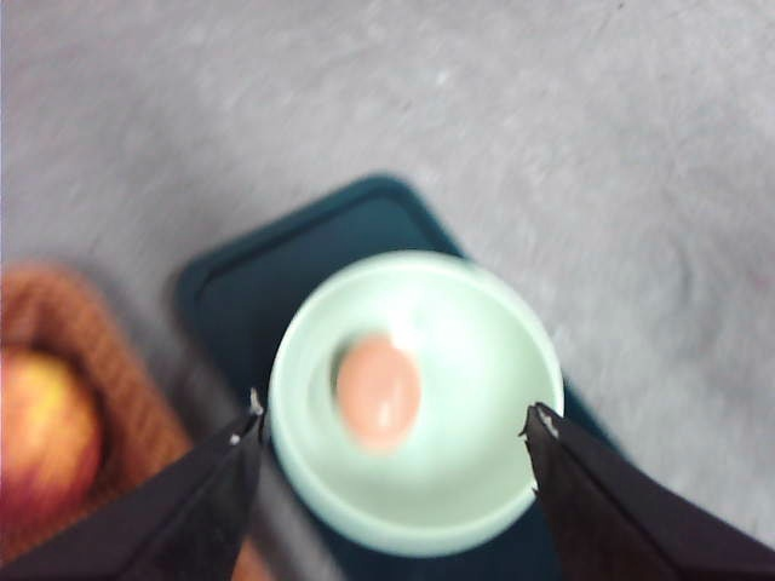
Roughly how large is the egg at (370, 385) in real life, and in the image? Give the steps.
Physical size ≈ 5.4 cm
Opposite edges: (343, 358), (411, 426)
Size in the image = √((411 - 343)² + (426 - 358)²) = 96 px
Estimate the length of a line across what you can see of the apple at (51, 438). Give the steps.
Physical size ≈ 6.8 cm
Opposite edges: (51, 356), (51, 516)
Size in the image = 516 - 356 = 160 px
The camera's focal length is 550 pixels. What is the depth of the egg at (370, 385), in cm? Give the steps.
Distance = focal length × physical size / size in the image = 550 × 5.4 / 96 = 30.9 cm
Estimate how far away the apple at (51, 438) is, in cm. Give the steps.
Distance = focal length × physical size / size in the image = 550 × 6.8 / 160 = 23.4 cm
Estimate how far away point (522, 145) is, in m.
0.40
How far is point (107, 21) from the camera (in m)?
0.39
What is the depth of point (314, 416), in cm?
27.6
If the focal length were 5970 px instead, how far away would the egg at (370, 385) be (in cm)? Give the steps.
Distance = focal length × physical size / size in the image = 5970 × 5.4 / 96 = 335.8 cm
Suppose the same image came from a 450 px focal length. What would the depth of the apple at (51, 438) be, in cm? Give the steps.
Distance = focal length × physical size / size in the image = 450 × 6.8 / 160 = 19.1 cm
